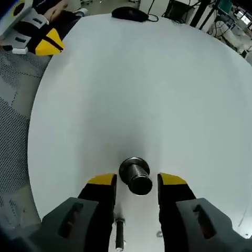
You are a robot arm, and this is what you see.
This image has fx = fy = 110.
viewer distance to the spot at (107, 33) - 192 millimetres
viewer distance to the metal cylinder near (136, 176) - 78 millimetres
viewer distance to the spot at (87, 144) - 146 millimetres
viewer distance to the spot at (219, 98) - 166 millimetres
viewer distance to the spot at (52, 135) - 147 millimetres
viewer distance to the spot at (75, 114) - 154 millimetres
